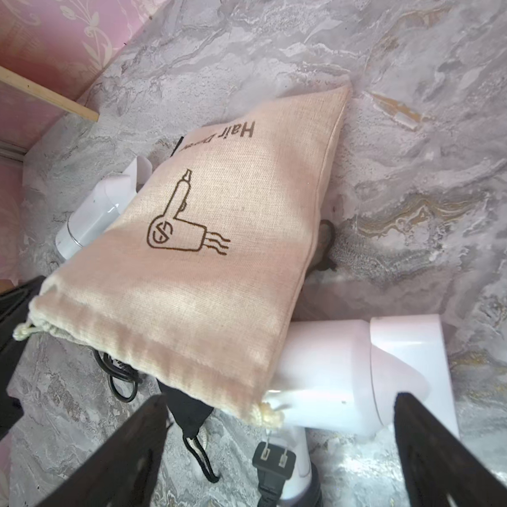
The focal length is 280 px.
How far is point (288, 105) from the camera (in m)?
0.247
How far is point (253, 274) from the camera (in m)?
0.198
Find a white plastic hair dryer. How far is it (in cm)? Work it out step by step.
Location: (103, 207)
Endpoints: (61, 257), (143, 157)
Size in pixels = sqrt((143 - 61)^2 + (257 - 157)^2) = 129 px
Real size ≈ 17.0 cm
Depth = focal length * real size / size in pixels = 280 * 17.0 / 129 = 36.9 cm
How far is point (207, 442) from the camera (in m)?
0.304
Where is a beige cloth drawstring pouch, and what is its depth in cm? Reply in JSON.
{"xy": [186, 271], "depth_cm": 21.0}
